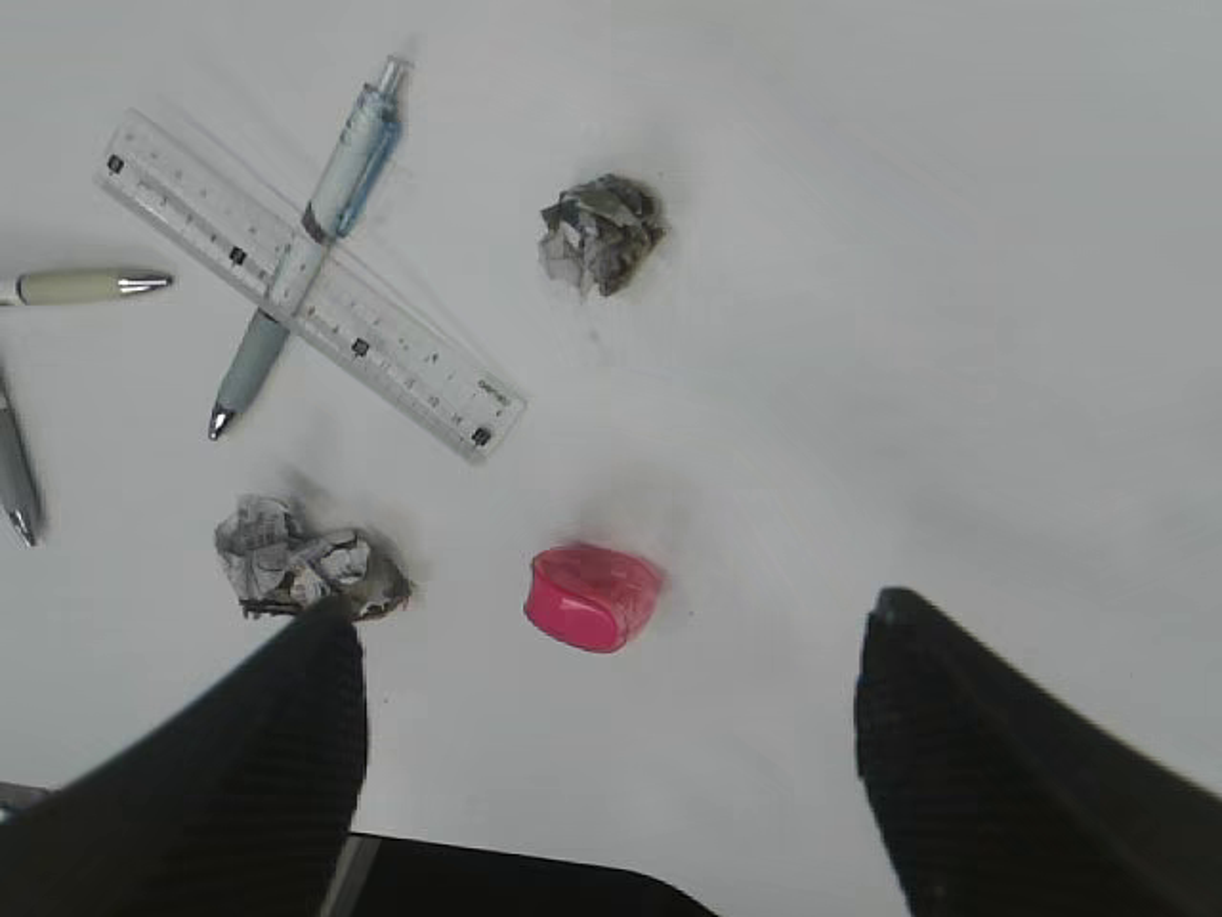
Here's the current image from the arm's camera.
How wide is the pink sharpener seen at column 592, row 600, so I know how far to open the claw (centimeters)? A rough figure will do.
Somewhere near 4 cm.

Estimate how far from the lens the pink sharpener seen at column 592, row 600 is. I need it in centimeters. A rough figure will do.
28 cm, roughly.

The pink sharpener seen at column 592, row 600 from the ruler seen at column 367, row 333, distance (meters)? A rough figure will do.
Estimated: 0.12 m.

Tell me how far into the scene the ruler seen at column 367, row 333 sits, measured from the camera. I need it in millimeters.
I'd say 312 mm.

